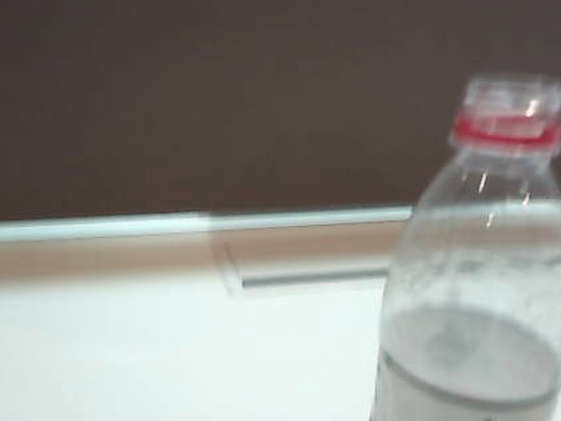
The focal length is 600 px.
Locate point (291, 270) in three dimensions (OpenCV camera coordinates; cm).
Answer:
(1.1, 5.6, 56.7)

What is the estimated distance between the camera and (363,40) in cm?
59.7

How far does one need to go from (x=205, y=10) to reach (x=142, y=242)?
23.2 centimetres

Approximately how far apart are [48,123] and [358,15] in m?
0.306

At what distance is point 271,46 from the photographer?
1.888ft

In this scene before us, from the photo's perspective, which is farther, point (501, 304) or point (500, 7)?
point (500, 7)

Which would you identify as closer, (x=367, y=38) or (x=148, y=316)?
(x=148, y=316)

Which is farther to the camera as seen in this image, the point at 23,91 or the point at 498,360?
the point at 23,91

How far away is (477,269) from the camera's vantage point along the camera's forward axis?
0.196m

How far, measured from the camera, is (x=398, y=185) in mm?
682

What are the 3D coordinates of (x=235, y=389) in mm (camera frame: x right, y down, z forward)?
(-30, 118, 396)

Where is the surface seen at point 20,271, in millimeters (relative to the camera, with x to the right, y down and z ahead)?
(-236, 56, 538)

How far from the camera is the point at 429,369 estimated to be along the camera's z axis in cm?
20.3

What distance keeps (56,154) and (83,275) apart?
4.80 inches

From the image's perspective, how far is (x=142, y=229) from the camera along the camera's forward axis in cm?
62.8

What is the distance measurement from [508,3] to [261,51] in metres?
0.249

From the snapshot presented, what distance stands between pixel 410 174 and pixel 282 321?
27.5 centimetres

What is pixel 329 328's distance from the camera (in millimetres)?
475

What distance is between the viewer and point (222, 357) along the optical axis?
43.0 cm

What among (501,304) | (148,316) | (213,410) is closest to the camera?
(501,304)

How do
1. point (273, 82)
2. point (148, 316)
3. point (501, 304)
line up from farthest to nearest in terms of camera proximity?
point (273, 82)
point (148, 316)
point (501, 304)

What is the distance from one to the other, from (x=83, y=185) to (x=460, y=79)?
39.6cm

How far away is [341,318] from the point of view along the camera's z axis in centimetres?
48.9
